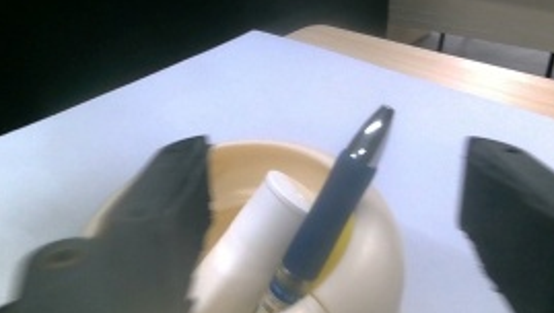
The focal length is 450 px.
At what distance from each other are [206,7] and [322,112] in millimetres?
598

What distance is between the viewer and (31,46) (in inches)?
27.45

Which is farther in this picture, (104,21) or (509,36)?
(509,36)

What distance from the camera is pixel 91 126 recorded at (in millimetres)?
407

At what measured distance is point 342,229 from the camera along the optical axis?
5.06 inches

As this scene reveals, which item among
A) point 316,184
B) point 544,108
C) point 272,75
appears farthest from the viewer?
point 272,75

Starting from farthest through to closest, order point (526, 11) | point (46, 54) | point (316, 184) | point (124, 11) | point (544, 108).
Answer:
point (526, 11)
point (124, 11)
point (46, 54)
point (544, 108)
point (316, 184)

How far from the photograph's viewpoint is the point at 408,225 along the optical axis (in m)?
0.251

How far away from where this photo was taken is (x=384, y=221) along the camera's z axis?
12.6 centimetres

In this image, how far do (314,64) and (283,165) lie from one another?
0.301m

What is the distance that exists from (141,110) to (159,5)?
0.464m

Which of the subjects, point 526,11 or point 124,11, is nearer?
point 124,11

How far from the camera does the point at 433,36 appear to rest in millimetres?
1980

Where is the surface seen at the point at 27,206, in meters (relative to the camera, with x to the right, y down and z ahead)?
(-0.173, 0.035, 0.320)

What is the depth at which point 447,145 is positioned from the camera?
1.005 feet

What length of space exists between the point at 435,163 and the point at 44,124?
0.350 m

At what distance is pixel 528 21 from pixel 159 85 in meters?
1.244

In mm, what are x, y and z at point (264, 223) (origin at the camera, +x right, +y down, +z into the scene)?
(-4, 21, 140)

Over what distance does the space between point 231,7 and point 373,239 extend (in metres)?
0.871

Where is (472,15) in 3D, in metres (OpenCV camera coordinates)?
(0.631, -0.455, 1.397)

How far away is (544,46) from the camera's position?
1.288 meters

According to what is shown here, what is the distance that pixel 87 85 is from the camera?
2.544 ft

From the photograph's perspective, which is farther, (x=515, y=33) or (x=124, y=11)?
(x=515, y=33)
